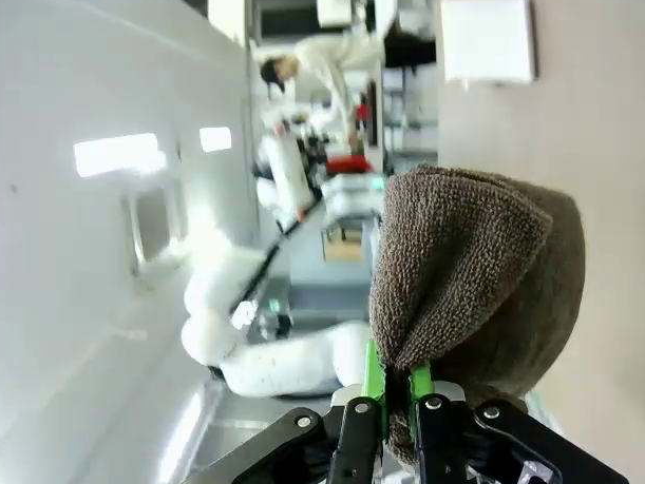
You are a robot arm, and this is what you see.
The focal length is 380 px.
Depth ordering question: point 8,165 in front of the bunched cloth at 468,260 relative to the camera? no
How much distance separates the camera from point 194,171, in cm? It's roughly 356.8cm from the lens.
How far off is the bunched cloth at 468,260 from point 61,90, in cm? About 229.9cm, straight-line.
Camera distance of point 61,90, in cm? That's 165.9cm.
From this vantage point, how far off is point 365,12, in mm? 4262mm from the camera.
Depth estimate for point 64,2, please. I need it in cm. It's 149.9cm away.
